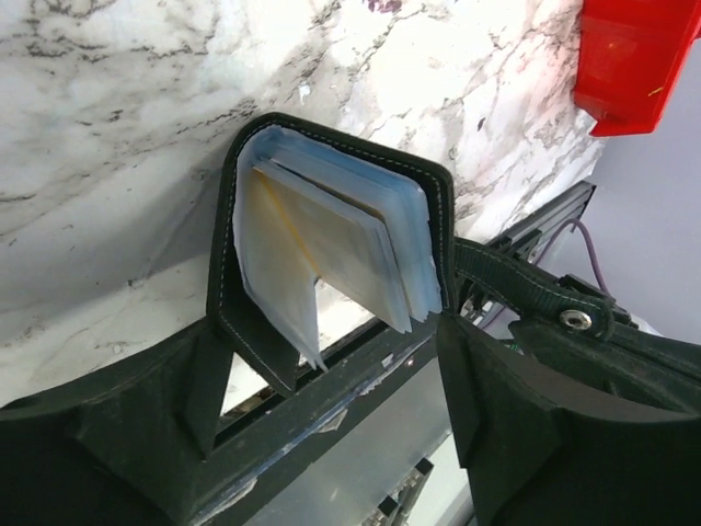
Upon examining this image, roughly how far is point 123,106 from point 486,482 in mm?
139

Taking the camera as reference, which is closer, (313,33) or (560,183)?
(313,33)

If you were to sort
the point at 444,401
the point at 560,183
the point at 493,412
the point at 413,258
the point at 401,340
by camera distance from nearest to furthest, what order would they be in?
the point at 493,412 → the point at 413,258 → the point at 401,340 → the point at 560,183 → the point at 444,401

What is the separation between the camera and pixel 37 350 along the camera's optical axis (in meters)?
0.140

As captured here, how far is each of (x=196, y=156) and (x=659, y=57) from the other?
0.348 metres

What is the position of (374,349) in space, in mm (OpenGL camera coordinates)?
(17, -69, -367)

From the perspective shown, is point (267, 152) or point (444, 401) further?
point (444, 401)

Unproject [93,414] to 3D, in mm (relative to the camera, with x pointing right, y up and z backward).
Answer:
(-43, -24, -69)

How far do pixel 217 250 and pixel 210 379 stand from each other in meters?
0.042

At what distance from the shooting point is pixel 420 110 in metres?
0.234

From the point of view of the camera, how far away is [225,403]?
9.44 inches

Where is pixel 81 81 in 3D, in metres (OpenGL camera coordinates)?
(-0.072, 0.049, -0.111)

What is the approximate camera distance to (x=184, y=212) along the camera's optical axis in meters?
0.155

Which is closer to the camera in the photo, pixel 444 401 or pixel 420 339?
pixel 420 339

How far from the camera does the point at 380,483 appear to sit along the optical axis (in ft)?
2.193

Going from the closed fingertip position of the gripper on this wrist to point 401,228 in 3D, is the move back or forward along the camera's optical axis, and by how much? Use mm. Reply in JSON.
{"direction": "back", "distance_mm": 22}

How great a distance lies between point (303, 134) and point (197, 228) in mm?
54

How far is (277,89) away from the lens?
15.8cm

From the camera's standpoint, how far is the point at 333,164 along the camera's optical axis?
138 mm

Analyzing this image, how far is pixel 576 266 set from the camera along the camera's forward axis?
2.539 ft

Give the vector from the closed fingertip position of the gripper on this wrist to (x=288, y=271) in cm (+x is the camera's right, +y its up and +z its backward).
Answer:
(-1.8, 1.8, -1.3)

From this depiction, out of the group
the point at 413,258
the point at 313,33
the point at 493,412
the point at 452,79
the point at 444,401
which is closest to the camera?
the point at 493,412

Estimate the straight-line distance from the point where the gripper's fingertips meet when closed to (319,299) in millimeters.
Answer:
109

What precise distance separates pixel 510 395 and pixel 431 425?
706 millimetres

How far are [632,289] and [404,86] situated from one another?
704mm

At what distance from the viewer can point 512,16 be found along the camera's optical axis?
0.838ft

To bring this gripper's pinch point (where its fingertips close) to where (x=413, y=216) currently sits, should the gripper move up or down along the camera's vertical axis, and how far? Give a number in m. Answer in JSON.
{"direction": "up", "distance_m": 0.034}
